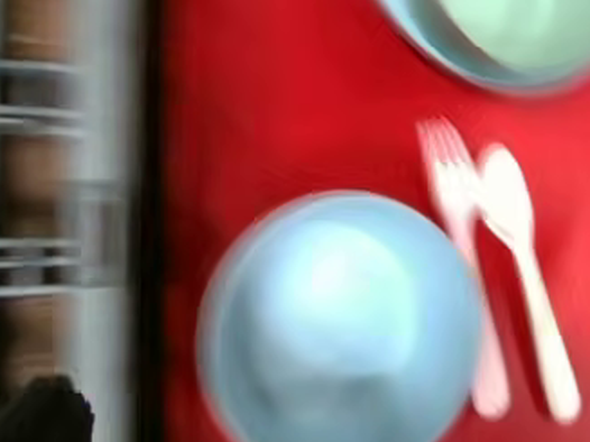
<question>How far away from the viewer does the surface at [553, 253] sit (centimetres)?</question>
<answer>32.3 centimetres</answer>
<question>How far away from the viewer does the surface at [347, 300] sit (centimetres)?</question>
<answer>28.9 centimetres</answer>
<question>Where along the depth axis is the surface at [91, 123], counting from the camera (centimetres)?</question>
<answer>25.8 centimetres</answer>
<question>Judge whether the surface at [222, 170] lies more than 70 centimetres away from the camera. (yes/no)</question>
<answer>no</answer>
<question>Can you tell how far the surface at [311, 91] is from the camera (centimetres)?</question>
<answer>29.0 centimetres</answer>
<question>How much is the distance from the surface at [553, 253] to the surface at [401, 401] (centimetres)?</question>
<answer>12.9 centimetres</answer>
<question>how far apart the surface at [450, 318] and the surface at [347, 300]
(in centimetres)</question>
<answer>5.1 centimetres</answer>
